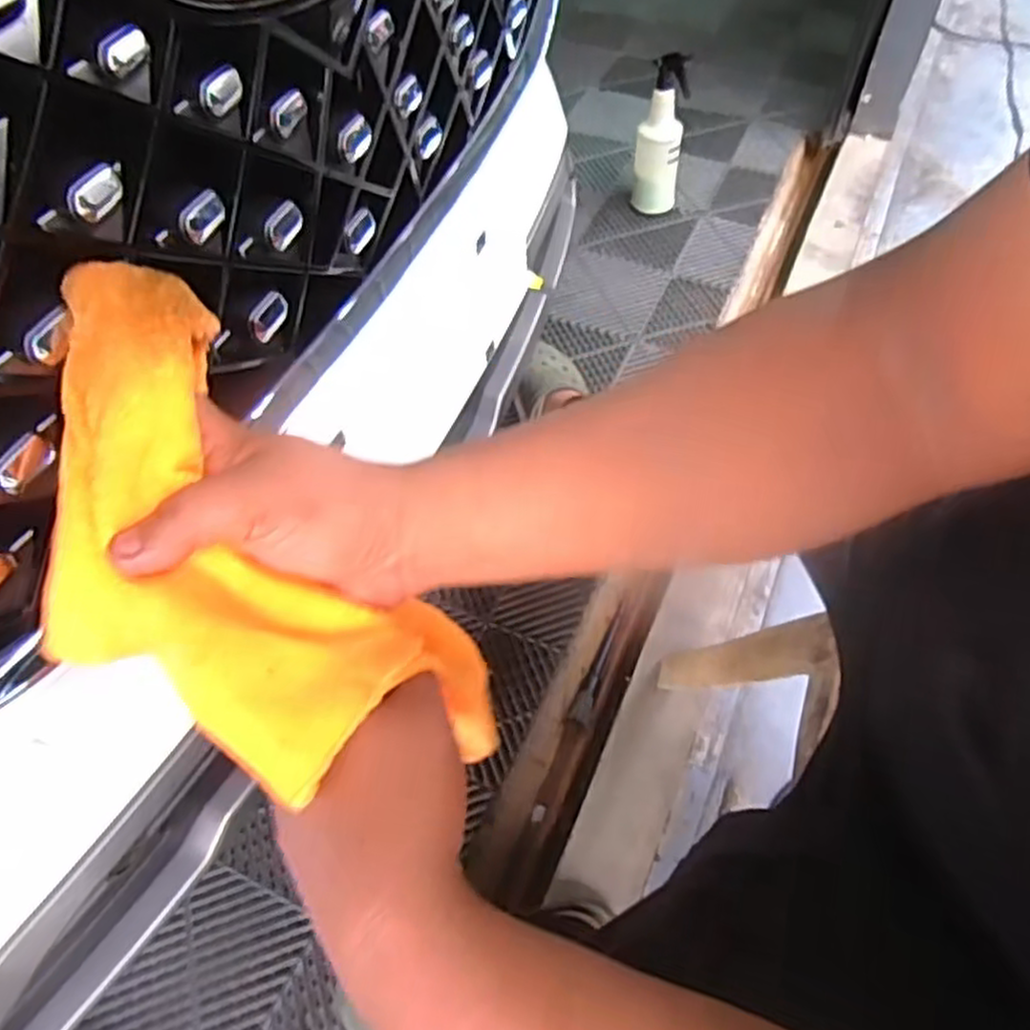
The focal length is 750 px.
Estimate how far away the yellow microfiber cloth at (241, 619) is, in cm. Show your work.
Opposite edges: (78, 264), (475, 763)
Physical span ≈ 26.3 cm
Apparent span = sqrt((475 - 78)^2 + (763 - 264)^2) = 638 px
Depth = focal length * physical span / apparent span = 750 * 26.3 / 638 = 30.9 cm
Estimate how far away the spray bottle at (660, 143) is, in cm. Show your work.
Opposite edges: (671, 52), (650, 216)
Physical span ≈ 31.6 cm
Apparent span = sqrt((671 - 650)^2 + (216 - 52)^2) = 165 px
Depth = focal length * physical span / apparent span = 750 * 31.6 / 165 = 143.6 cm
